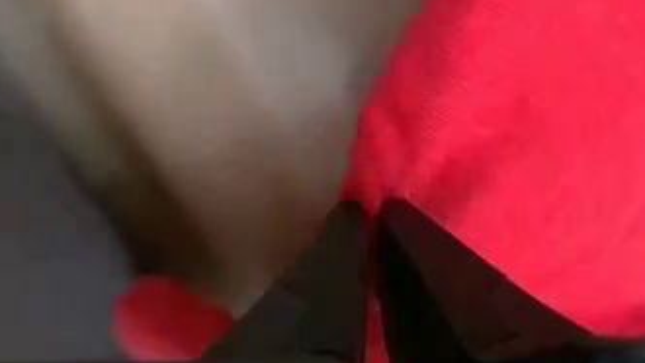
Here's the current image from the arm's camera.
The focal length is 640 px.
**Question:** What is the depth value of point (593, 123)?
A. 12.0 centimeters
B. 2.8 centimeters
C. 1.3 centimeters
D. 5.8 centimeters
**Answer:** A

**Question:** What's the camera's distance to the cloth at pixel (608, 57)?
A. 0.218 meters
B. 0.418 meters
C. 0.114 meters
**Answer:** C

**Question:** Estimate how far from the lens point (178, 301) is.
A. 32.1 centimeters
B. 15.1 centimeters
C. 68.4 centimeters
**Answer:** B

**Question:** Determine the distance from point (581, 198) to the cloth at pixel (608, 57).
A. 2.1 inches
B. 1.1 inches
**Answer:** B

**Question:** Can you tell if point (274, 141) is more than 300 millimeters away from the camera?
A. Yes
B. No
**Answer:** B

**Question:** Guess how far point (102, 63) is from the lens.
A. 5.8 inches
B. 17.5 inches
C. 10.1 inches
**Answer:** A

